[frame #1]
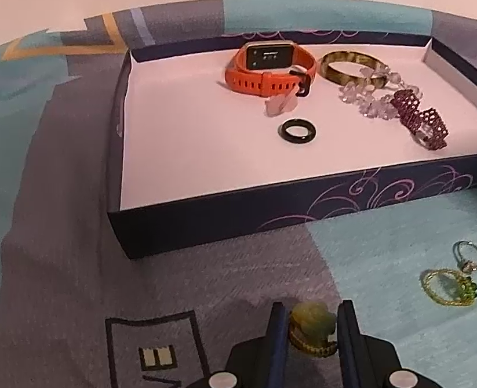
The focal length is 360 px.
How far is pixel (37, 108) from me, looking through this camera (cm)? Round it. about 27 centimetres
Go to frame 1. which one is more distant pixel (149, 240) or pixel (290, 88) pixel (290, 88)
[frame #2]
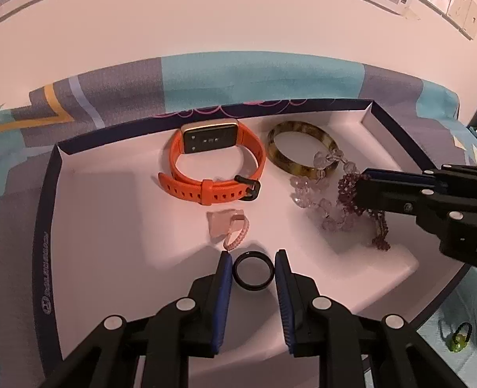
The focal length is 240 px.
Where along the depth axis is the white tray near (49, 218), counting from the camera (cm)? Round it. about 11 centimetres
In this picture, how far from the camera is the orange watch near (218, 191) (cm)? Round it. about 14 centimetres
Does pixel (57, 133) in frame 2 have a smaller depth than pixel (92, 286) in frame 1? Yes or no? no
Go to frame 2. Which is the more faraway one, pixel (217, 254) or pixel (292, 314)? pixel (217, 254)
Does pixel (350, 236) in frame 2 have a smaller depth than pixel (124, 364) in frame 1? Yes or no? no
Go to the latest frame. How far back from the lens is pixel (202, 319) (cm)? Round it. about 7 centimetres
